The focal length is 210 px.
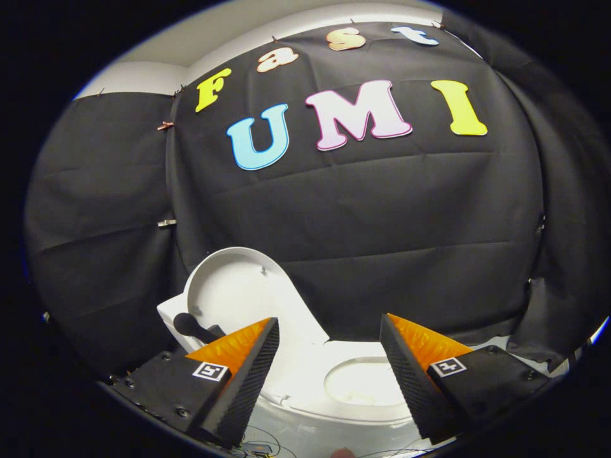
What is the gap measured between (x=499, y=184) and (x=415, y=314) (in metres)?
0.675

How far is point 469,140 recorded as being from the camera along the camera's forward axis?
49.1cm

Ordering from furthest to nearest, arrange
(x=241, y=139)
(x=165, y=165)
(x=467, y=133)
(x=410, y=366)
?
(x=165, y=165) > (x=241, y=139) > (x=467, y=133) > (x=410, y=366)

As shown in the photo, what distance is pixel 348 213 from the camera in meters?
0.717

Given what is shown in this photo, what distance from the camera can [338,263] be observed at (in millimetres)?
773

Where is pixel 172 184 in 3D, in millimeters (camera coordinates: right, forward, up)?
(-734, 954, 285)

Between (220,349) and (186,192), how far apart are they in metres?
1.087

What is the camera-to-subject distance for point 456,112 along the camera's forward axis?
1.558ft

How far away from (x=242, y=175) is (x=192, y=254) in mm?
558

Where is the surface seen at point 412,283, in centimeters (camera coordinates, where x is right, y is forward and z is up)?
(39.8, 68.2, -23.3)

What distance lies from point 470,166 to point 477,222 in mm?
230

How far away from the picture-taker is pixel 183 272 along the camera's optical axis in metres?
1.008

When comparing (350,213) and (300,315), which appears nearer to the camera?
(300,315)

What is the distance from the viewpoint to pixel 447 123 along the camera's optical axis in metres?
0.504

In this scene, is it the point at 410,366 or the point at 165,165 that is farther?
the point at 165,165

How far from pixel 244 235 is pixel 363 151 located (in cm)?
62.3

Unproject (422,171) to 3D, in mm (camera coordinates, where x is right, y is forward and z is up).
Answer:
(382, 589, 225)

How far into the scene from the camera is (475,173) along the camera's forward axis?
0.515m

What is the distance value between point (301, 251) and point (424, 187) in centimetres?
53.0

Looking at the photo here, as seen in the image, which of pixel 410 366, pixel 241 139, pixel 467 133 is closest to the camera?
pixel 410 366

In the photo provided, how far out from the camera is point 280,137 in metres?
0.733

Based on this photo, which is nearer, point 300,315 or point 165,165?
point 300,315

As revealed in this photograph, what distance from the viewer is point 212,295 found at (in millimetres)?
396
